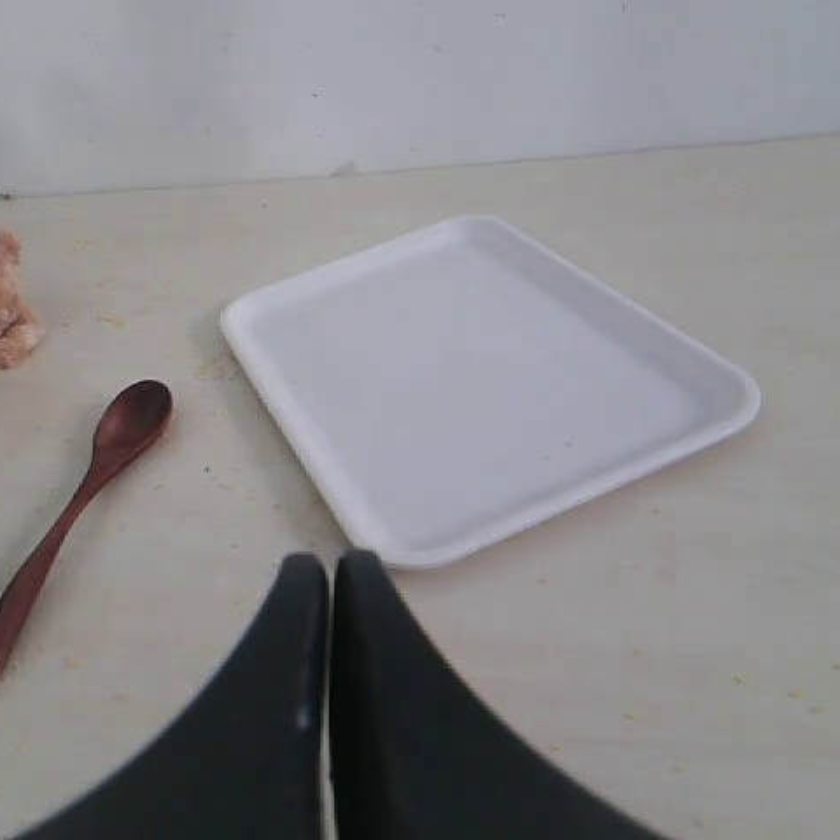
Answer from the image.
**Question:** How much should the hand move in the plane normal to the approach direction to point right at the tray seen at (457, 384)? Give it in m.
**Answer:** Right by 0.067m, down by 0.084m.

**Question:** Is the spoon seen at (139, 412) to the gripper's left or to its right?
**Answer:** Left.

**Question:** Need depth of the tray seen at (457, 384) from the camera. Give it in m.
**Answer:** Approx. 0.445m.

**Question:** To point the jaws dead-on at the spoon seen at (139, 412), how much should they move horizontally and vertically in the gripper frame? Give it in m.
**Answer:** Left by 0.100m, down by 0.102m.

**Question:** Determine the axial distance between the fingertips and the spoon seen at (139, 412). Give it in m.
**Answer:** Approx. 0.323m.

